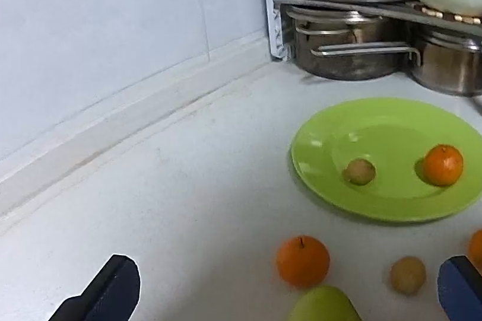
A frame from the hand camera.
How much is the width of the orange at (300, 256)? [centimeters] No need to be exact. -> 4 cm.
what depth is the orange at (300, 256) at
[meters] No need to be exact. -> 0.26 m.
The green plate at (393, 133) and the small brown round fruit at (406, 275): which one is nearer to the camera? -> The small brown round fruit.
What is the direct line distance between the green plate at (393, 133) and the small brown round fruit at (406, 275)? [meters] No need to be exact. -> 0.22 m.
